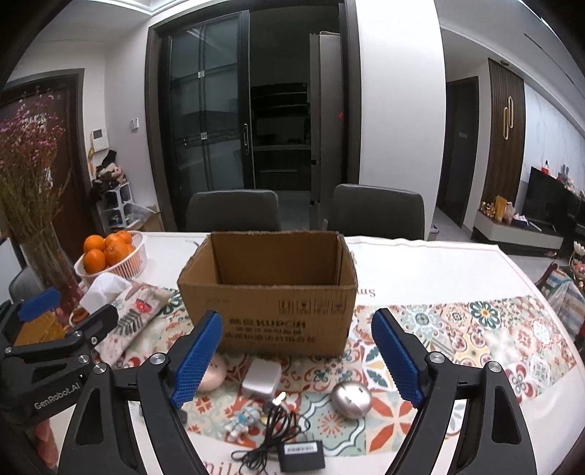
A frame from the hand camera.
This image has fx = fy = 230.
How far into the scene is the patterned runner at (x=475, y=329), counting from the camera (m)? That's 0.329 metres.
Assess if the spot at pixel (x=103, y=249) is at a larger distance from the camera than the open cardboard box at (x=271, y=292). Yes.
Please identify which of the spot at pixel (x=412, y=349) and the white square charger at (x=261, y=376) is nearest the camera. The spot at pixel (x=412, y=349), it seems.
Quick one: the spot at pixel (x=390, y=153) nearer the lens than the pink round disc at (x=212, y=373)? No.
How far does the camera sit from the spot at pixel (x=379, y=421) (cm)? It's roughly 22.3 centimetres from the lens.
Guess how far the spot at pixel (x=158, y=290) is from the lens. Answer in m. The spot at pixel (x=158, y=290) sits about 0.400 metres away.
